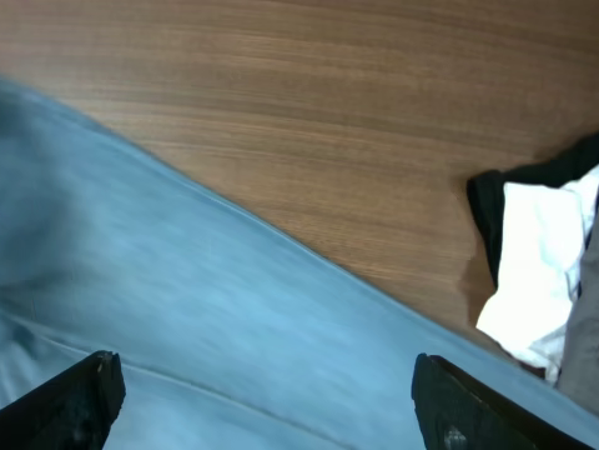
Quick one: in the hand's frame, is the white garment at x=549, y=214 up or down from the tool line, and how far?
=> Down: 8.0 centimetres.
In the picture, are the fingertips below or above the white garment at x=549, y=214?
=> Below.
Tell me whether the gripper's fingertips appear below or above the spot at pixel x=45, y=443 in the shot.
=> Above.
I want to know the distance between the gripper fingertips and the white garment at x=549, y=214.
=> Approximately 39.8 centimetres.
